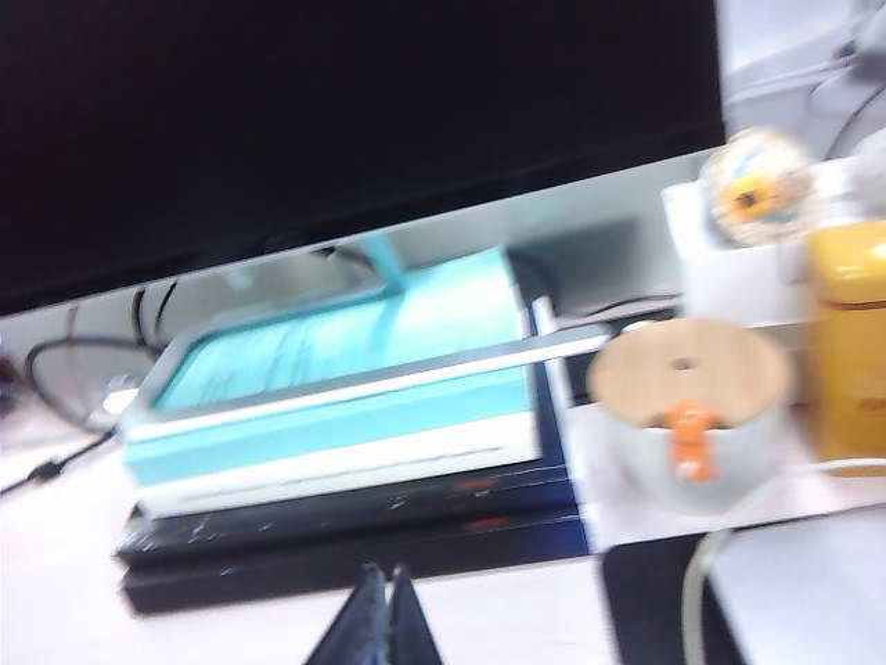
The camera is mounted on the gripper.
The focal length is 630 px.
(1) Side of the lid located at x=721, y=366 with respect to the end effector: left or right?
Solution: right
(2) Robot self-check: advance 380mm in gripper direction; still short of the lid located at x=721, y=366? Return a boolean.
Solution: false
